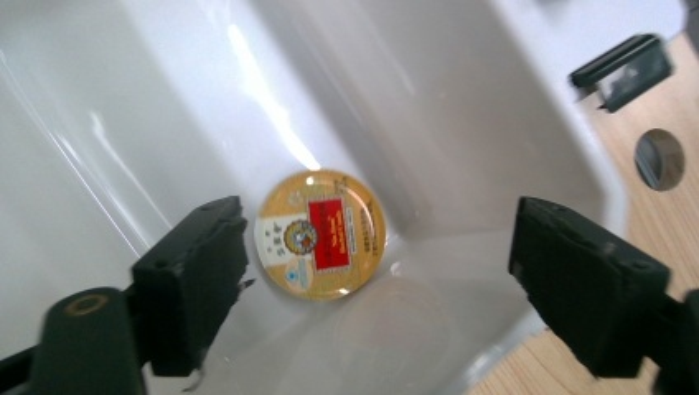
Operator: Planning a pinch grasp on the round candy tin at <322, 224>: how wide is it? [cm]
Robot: 7.2 centimetres
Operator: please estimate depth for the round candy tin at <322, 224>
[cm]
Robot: 20.1 centimetres
